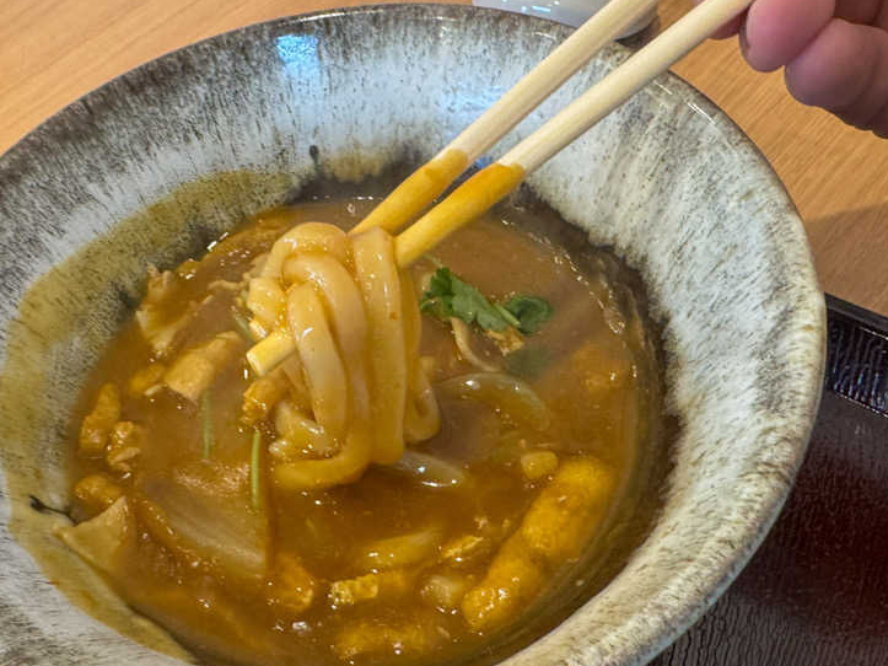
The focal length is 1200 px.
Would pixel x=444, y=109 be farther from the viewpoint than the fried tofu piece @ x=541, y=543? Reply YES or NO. YES.
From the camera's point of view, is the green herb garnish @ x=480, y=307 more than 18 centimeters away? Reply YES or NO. YES.
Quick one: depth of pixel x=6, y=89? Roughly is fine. 40 centimeters.
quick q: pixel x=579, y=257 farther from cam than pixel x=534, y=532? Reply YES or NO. YES.
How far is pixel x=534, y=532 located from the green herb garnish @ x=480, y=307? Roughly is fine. 7 centimeters.
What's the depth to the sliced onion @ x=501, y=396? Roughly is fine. 29 centimeters.
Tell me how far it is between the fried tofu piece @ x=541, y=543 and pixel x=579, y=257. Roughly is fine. 9 centimeters.
